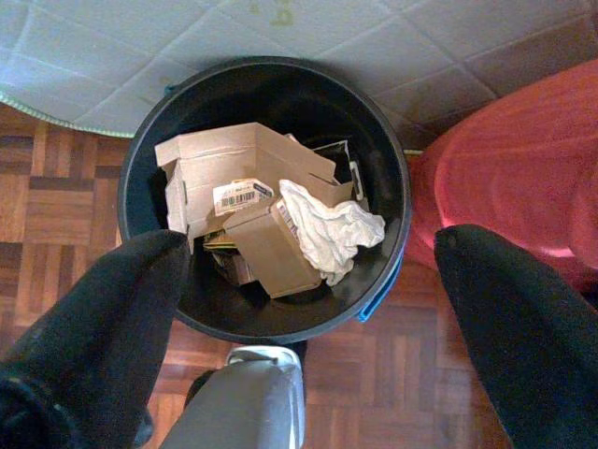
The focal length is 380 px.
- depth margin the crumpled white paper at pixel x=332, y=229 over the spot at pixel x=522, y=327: 40 cm
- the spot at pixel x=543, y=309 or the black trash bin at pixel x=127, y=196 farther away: The black trash bin at pixel x=127, y=196
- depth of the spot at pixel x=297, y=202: 48 cm
